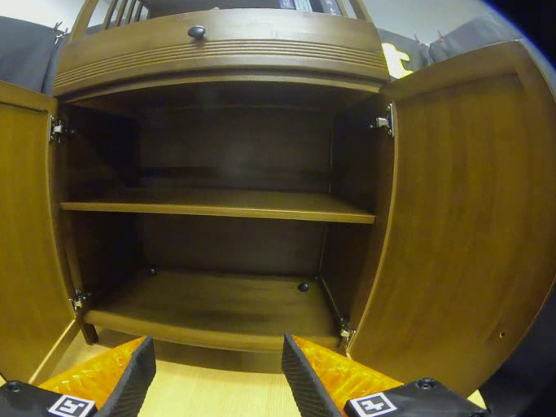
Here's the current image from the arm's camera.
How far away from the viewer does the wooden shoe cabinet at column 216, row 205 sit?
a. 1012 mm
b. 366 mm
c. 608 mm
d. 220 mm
b

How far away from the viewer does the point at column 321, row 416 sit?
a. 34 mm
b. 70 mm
b

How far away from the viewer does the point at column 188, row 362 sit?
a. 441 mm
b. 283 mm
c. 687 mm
a

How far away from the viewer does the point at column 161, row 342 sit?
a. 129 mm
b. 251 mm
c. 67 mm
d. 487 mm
d

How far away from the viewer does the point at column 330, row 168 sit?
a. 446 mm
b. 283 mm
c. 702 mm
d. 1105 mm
c

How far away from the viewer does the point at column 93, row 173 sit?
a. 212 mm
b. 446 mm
b

